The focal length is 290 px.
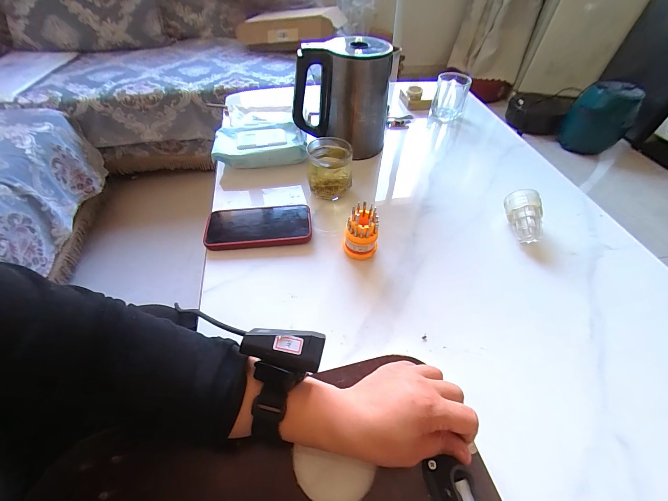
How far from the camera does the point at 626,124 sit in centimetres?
146.5

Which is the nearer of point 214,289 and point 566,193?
point 214,289

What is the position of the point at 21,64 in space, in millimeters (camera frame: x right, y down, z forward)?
(-1241, -738, 1143)

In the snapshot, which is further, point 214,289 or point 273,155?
point 273,155

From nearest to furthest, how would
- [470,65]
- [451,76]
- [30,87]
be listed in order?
[451,76] < [30,87] < [470,65]

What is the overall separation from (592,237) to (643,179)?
5.934 feet

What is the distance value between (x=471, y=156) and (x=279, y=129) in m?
0.396

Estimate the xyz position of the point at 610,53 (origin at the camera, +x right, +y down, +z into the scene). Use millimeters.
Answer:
(1705, -1213, 1774)

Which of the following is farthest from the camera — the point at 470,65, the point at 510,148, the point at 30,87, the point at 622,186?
the point at 470,65

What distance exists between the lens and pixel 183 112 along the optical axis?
1.050 metres

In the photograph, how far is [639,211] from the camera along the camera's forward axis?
1674mm

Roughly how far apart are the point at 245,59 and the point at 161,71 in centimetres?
35.7

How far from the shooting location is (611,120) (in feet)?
4.842

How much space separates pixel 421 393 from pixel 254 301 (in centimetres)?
23.6

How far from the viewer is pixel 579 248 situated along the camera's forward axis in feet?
1.507

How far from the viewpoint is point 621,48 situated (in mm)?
1751

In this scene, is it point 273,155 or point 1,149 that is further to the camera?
point 1,149

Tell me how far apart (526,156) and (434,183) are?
9.74 inches

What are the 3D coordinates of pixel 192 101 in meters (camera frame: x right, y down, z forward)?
(-0.509, -0.537, 1.036)

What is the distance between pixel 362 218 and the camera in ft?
1.368

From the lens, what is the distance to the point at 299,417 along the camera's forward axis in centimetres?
24.0

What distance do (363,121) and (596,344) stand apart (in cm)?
50.2

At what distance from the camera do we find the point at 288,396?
24.5 cm
